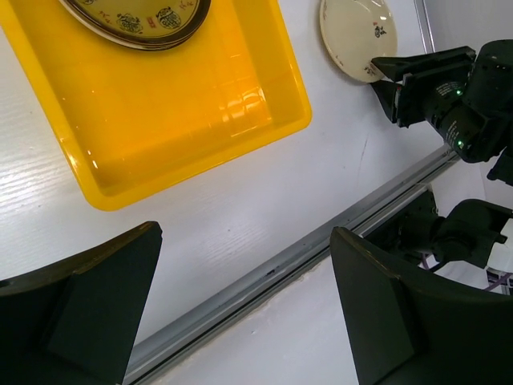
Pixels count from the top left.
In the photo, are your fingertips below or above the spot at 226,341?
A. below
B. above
B
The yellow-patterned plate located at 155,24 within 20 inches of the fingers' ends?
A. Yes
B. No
A
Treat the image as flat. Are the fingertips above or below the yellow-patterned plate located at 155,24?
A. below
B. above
A
